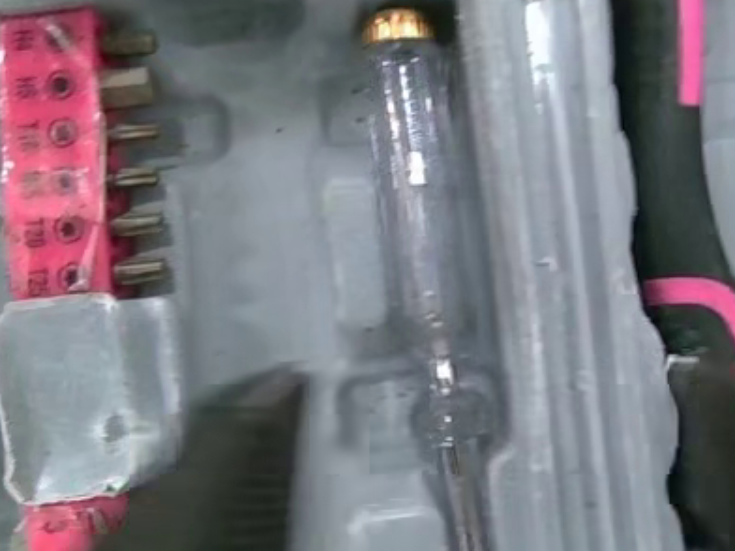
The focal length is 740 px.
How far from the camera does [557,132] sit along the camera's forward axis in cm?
11.4

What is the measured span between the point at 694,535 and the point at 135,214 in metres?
0.103

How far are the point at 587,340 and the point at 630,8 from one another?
5.4 cm

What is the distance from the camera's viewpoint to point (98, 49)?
127mm

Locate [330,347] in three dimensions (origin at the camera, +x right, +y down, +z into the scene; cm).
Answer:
(-0.6, 1.2, 12.4)

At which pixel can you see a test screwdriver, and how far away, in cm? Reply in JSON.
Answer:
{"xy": [426, 289], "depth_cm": 12.0}

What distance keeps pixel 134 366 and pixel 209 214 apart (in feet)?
0.094

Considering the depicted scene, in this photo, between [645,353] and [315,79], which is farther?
[315,79]

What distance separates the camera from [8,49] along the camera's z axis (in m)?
0.125

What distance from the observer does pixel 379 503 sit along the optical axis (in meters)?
0.116

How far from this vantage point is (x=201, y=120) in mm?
132

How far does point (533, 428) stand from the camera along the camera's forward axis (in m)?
0.109

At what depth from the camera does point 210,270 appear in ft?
0.420

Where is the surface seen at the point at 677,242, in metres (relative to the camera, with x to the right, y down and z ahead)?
(0.048, -0.005, 0.111)

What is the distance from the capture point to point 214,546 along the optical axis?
6.8cm
